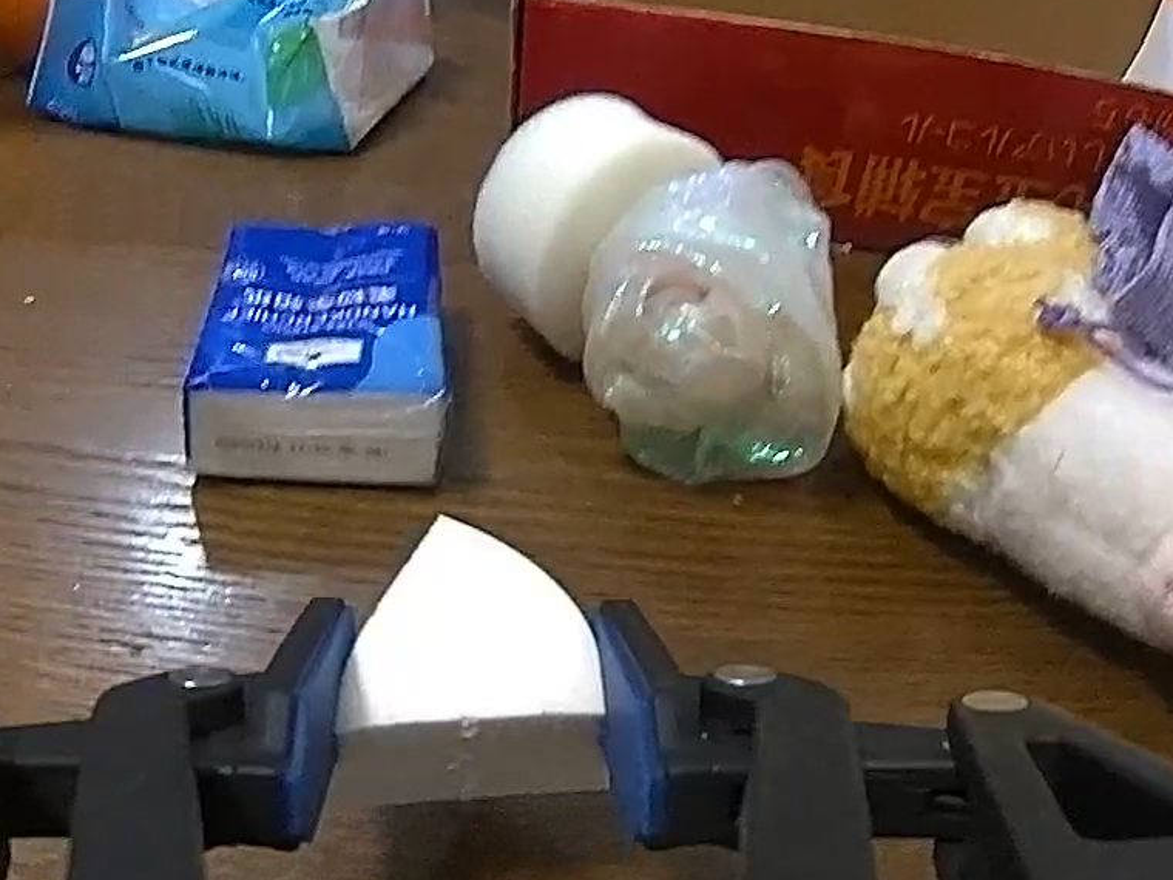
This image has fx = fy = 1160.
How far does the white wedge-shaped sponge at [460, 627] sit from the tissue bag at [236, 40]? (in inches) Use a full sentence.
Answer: distance from the tissue bag at [236, 40] to the white wedge-shaped sponge at [460, 627] is roughly 11.4in
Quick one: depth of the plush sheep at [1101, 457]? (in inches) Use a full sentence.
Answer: Looking through the camera, the plush sheep at [1101, 457] is about 7.7in away.
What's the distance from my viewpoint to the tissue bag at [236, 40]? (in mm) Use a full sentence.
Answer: From where the picture was taken, the tissue bag at [236, 40] is about 380mm away.
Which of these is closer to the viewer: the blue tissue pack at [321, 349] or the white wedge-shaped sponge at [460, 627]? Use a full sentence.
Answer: Looking at the blue tissue pack at [321, 349] and the white wedge-shaped sponge at [460, 627], what sits nearer the lens is the white wedge-shaped sponge.
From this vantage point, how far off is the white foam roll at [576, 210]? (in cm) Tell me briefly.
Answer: The white foam roll at [576, 210] sits 25.4cm from the camera.
